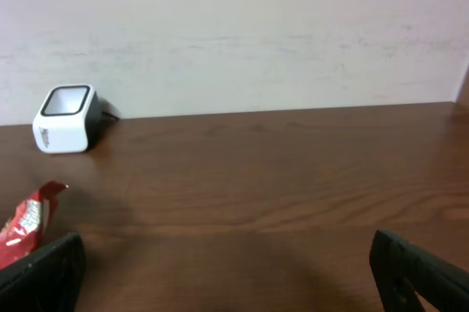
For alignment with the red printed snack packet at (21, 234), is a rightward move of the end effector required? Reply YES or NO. NO
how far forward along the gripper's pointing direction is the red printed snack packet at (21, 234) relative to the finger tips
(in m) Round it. about 0.07 m
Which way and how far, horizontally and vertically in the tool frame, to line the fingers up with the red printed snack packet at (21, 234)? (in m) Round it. 0.13 m left, then 0.05 m down
